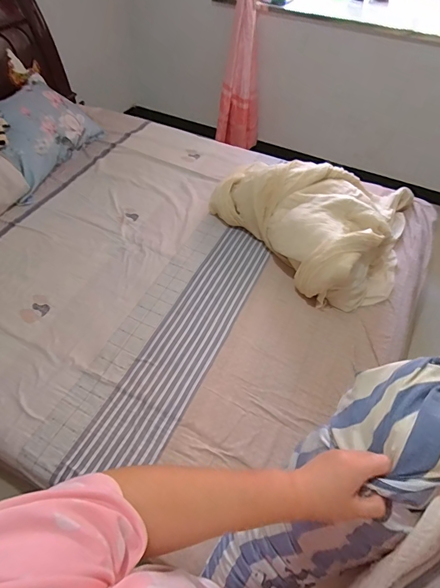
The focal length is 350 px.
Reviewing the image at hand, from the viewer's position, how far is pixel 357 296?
129.1 cm

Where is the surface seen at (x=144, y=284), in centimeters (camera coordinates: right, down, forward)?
(-29.8, -3.6, 137.4)

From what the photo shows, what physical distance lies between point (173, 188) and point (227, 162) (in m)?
0.37

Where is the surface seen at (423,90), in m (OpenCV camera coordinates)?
(1.200, -1.203, 2.070)

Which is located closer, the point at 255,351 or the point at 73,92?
the point at 255,351

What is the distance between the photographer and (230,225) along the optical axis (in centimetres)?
154.4

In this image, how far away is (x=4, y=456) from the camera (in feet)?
3.38

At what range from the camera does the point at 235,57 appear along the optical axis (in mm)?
1973

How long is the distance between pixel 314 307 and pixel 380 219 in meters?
0.40

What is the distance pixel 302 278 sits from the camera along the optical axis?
1255mm

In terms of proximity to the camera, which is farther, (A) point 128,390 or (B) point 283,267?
(B) point 283,267

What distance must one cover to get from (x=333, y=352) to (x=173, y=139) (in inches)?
52.22

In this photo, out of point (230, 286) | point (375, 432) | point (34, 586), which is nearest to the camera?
point (34, 586)

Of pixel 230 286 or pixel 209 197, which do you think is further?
pixel 209 197

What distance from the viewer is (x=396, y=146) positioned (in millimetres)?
2334

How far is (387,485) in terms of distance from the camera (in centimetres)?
40.7

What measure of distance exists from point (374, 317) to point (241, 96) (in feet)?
5.24

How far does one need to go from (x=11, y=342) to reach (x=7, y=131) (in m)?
0.93

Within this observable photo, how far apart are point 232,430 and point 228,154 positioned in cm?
141.2

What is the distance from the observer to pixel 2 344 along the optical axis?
121.9 cm

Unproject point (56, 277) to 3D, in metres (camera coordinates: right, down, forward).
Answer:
(-0.623, -0.063, 1.336)

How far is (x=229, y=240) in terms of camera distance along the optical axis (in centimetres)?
151.6

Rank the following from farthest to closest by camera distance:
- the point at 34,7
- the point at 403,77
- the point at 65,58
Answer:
1. the point at 403,77
2. the point at 65,58
3. the point at 34,7
